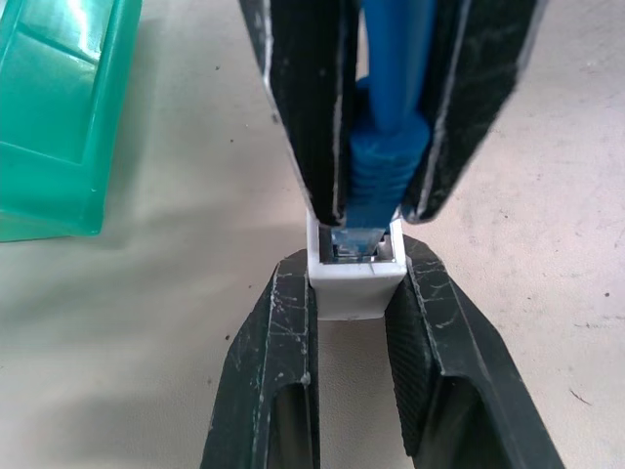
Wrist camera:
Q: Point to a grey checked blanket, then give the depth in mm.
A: I'd need a view that shows the grey checked blanket, and this one doesn't.
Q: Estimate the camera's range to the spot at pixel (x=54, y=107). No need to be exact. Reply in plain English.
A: 100 mm.
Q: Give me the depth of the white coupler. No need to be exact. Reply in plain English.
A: Roughly 76 mm.
